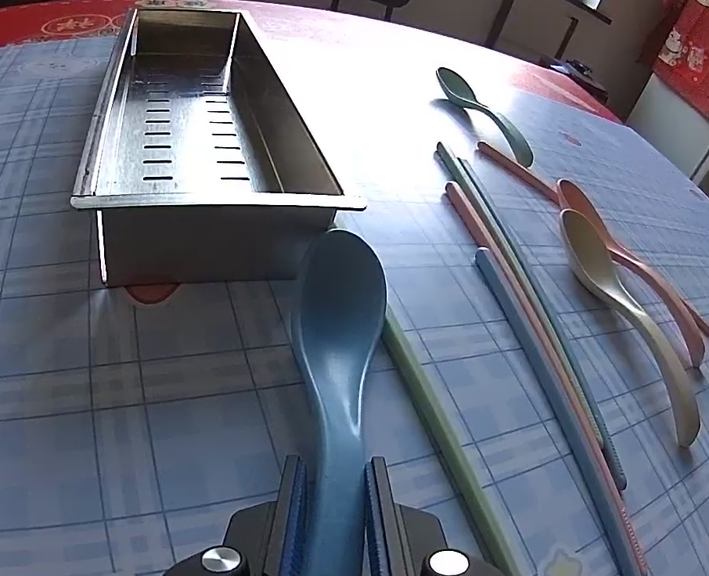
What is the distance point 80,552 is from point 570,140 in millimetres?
532

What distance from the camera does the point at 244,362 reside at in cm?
15.1

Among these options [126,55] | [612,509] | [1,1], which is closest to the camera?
[612,509]

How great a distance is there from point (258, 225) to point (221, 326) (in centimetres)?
3.7

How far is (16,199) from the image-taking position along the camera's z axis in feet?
0.577

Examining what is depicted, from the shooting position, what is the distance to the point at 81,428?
0.118 metres

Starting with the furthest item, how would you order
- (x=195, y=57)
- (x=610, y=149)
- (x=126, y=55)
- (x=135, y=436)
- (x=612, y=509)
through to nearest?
(x=610, y=149) > (x=195, y=57) > (x=126, y=55) > (x=612, y=509) > (x=135, y=436)

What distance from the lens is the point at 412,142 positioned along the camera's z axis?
317mm

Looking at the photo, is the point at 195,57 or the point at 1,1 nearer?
the point at 195,57

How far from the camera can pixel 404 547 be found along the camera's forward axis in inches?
3.00

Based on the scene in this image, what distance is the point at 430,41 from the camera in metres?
0.621

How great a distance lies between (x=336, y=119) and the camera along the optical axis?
311mm

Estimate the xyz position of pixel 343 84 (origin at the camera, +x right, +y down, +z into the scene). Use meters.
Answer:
(-0.008, -0.166, 0.369)

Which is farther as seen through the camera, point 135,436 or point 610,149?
point 610,149

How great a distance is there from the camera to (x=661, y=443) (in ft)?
0.595

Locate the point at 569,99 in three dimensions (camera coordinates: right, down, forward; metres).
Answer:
(0.329, -0.297, 0.652)

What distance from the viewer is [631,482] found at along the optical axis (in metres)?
0.161

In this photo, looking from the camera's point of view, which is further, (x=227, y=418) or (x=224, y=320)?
(x=224, y=320)

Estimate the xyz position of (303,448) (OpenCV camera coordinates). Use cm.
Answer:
(-1.5, 4.7, 13.5)

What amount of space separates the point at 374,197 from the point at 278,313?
102mm

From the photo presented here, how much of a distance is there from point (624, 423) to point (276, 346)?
153mm

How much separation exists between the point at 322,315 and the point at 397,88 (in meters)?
0.310

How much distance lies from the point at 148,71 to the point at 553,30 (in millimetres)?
1747
